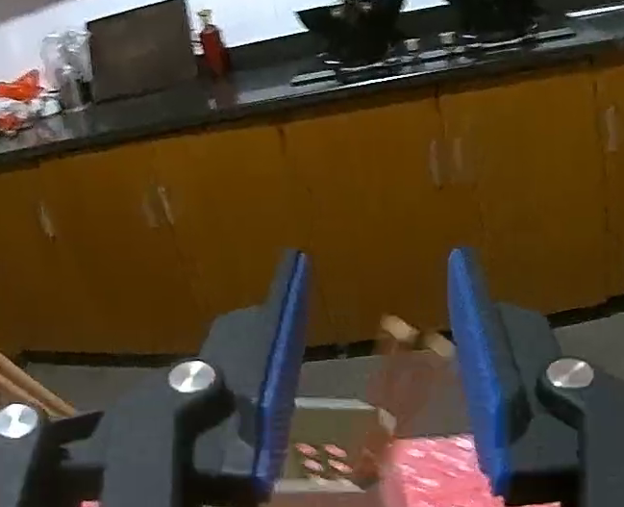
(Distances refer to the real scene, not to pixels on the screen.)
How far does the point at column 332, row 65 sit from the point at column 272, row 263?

I get 0.56 m.

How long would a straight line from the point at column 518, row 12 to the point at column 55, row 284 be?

About 1.60 m apart.

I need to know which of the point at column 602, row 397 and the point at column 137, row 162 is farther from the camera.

The point at column 137, row 162 is the farther one.

